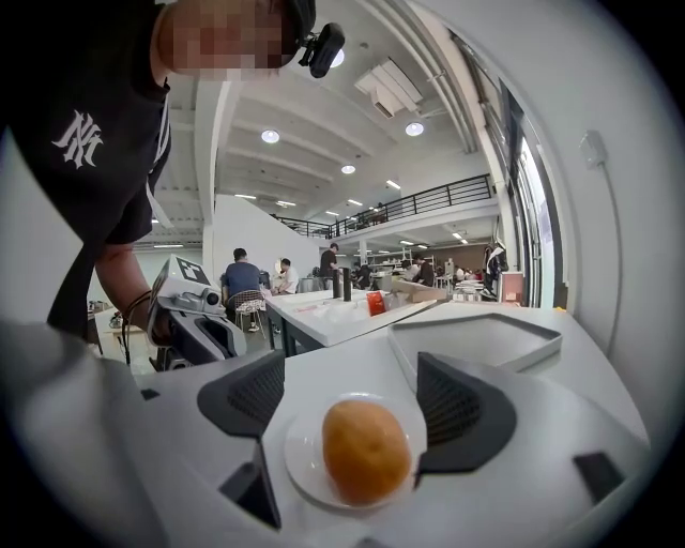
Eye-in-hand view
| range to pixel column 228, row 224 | 411 centimetres. |
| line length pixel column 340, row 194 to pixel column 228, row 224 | 473 centimetres. |
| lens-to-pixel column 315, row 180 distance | 677 centimetres. |
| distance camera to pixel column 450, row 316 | 56 centimetres. |
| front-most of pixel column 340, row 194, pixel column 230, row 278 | Pixel column 230, row 278. |
